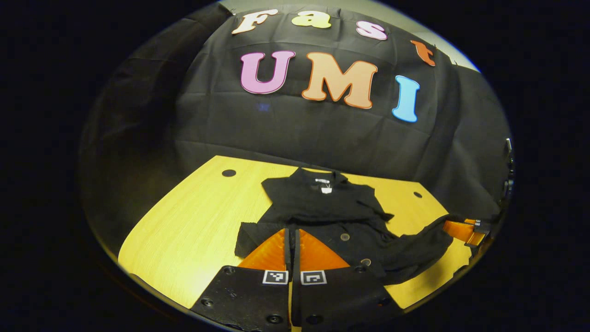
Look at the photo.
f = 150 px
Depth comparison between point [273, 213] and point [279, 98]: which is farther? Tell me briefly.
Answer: Looks like point [279, 98].
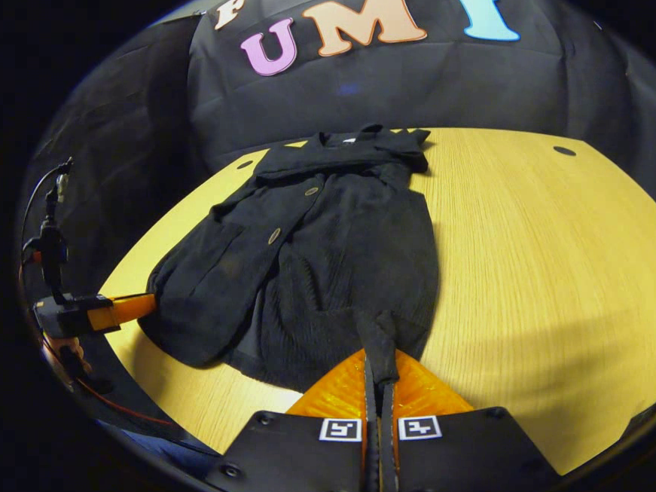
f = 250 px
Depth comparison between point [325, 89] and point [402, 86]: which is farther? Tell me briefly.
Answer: Looks like point [325, 89].
